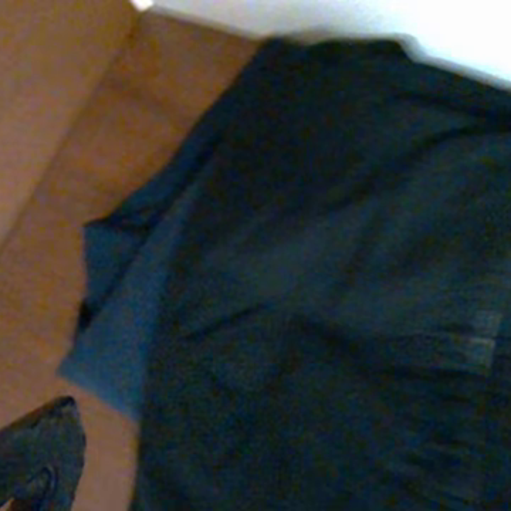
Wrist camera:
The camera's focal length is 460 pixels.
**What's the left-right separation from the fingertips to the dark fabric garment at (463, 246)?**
I'd say 8.7 centimeters to the right.

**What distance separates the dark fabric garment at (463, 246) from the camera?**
25.5 centimeters, roughly.

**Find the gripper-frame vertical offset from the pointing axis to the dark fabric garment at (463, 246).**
It's 3.5 centimeters down in the gripper's frame.

